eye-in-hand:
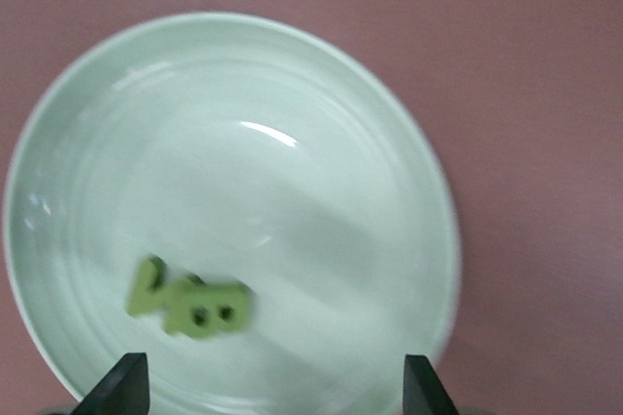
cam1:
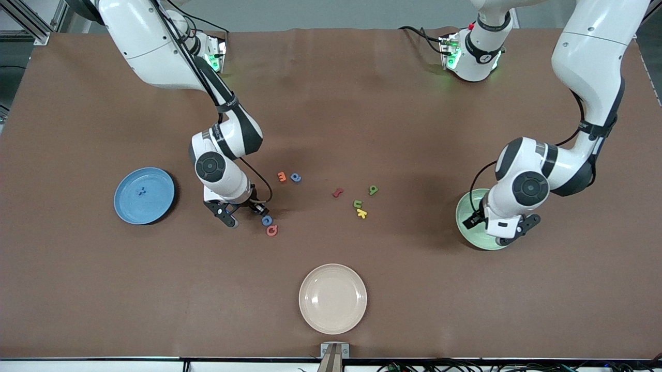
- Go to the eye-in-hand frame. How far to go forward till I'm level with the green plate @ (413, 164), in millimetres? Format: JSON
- {"estimate_mm": 14}
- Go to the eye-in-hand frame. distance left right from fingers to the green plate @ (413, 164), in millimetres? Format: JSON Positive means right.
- {"right_mm": 53}
